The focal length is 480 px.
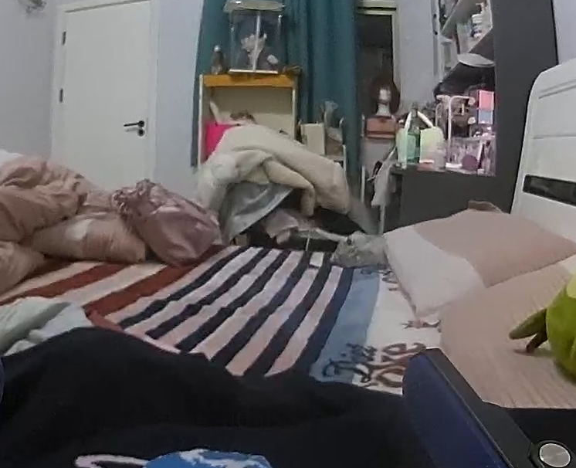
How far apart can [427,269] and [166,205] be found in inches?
27.33

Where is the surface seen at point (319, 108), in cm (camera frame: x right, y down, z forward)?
(21.9, -81.2, 303.5)

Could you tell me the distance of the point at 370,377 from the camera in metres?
0.689

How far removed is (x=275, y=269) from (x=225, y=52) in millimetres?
2231

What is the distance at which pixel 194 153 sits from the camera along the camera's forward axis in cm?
332.8

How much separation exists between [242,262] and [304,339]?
0.553 m

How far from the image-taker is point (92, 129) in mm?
3432

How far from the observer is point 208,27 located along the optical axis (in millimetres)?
3078

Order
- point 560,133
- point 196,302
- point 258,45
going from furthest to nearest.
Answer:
point 258,45
point 560,133
point 196,302

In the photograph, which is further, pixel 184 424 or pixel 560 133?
pixel 560 133

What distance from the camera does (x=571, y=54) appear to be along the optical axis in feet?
4.242

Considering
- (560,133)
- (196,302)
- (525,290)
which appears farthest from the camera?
(560,133)

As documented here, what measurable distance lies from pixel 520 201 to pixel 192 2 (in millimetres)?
2763

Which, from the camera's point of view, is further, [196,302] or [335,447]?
[196,302]

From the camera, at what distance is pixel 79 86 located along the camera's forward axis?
3.398 metres

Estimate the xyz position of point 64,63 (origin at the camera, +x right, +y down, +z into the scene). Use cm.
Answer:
(-178.7, -140.1, 338.6)

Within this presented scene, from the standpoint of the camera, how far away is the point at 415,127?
2145 millimetres

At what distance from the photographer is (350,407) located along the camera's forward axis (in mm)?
535

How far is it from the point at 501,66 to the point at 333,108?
1.621 m

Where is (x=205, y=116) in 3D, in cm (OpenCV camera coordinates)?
(-54.8, -80.1, 312.8)

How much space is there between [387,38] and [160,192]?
2448mm

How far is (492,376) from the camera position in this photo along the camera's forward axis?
52.2 centimetres

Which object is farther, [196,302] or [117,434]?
[196,302]
